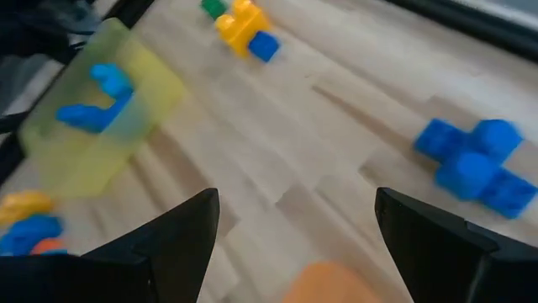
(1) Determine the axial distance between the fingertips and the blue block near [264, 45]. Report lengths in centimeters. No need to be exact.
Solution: 30cm.
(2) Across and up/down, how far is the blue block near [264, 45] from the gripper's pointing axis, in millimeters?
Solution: 25mm to the left, 63mm up.
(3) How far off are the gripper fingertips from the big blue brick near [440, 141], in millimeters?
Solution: 206mm.
